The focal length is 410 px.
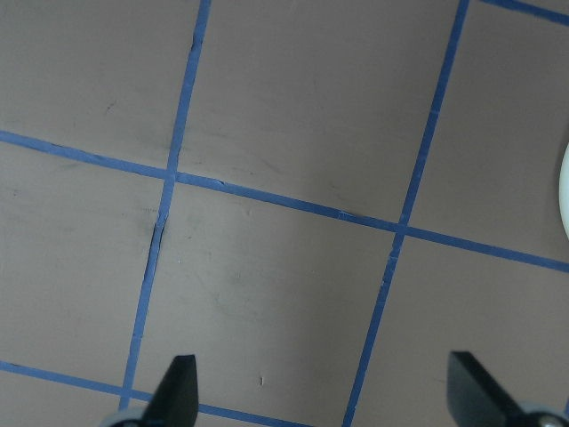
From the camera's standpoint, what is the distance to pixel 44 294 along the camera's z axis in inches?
16.68

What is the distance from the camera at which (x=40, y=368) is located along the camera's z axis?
0.43 meters

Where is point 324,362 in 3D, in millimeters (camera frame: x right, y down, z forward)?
(38, 161, 442)

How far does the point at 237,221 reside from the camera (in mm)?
419

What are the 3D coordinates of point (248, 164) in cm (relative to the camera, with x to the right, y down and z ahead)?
(-4.0, -4.9, 41.1)

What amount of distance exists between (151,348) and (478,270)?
0.35 m

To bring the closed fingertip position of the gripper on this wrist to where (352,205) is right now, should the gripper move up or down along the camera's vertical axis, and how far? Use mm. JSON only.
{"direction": "up", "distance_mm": 65}

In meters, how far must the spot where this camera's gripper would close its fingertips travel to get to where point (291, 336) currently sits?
0.29

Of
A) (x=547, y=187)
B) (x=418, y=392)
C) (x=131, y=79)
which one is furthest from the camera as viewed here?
(x=418, y=392)

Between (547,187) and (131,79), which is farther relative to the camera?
(547,187)

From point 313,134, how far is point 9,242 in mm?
326

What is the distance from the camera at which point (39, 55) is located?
15.42 inches

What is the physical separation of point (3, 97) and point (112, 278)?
0.673 feet

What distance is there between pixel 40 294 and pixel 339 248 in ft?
1.02

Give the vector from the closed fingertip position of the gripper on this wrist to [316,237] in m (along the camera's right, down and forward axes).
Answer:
(0.017, -0.033, 0.263)

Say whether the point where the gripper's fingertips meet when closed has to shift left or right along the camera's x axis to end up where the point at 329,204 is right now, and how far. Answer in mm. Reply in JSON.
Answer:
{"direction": "right", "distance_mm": 30}

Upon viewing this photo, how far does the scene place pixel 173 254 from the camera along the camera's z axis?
0.42m

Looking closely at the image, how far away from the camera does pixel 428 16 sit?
0.40 metres

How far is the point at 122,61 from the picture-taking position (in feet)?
1.29

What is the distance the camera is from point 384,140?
0.41 meters

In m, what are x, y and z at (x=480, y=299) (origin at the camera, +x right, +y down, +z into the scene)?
(0.204, 0.092, 0.437)

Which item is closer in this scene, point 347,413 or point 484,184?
point 484,184

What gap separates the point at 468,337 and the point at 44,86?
50.1cm

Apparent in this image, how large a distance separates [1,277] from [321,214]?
0.34 meters

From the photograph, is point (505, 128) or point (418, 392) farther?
point (418, 392)

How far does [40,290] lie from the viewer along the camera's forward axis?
0.42 m

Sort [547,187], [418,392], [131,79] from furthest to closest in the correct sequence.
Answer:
1. [418,392]
2. [547,187]
3. [131,79]
